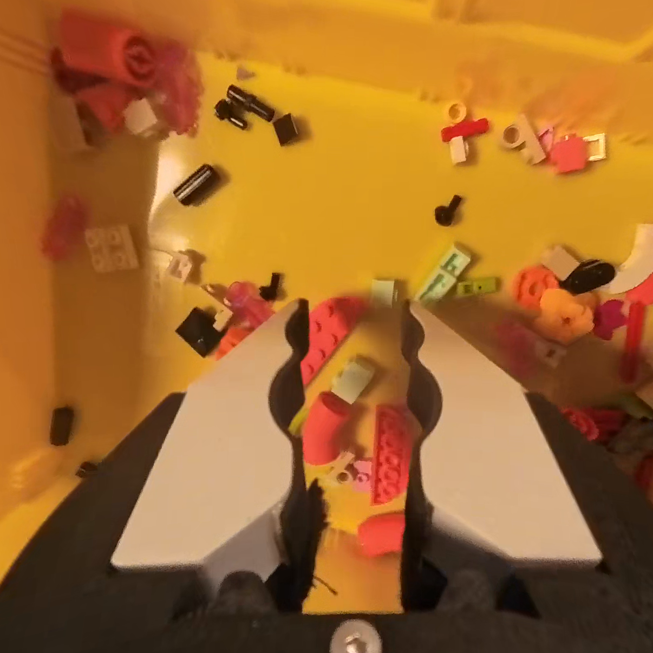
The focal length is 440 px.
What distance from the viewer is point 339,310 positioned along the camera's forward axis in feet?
0.55

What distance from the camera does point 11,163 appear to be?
159 millimetres

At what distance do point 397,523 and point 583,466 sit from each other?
127 millimetres

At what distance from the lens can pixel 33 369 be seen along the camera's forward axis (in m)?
0.18

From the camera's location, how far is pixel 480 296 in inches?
6.38

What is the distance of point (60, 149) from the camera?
0.17 metres

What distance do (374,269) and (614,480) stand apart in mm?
112

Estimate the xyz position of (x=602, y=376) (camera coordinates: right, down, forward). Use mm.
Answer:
(111, 20, 163)

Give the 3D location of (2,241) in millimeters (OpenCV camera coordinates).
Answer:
(-109, -28, 163)

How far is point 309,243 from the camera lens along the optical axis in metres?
0.17

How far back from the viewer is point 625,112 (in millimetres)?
125

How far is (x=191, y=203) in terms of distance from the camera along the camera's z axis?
0.550 feet

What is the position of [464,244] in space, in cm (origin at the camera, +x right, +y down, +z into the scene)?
(5.3, -2.9, 15.8)

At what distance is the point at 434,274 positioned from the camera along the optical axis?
0.513ft
